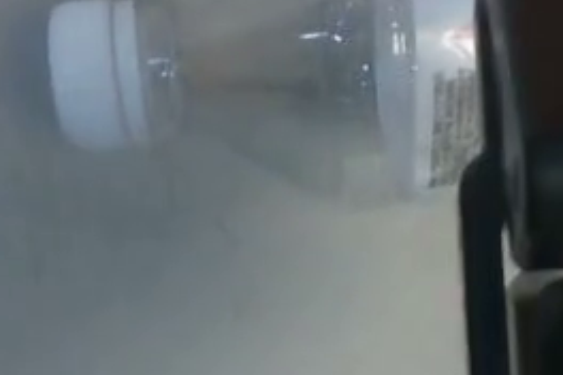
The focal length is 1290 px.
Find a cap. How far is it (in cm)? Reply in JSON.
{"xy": [107, 41], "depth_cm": 27.2}
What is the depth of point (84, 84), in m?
0.272
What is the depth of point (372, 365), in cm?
40.3
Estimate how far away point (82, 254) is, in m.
0.358
